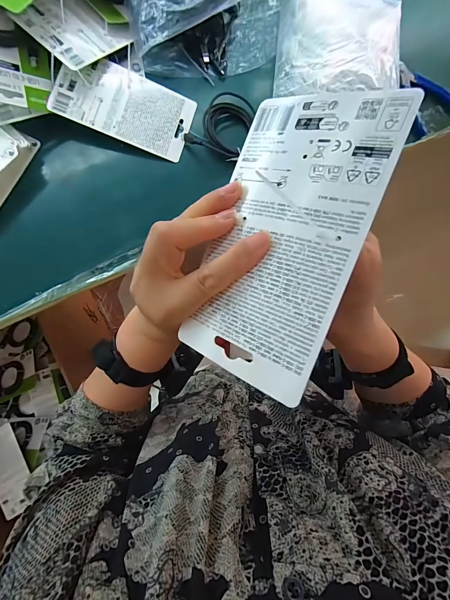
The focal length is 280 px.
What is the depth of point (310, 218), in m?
0.173
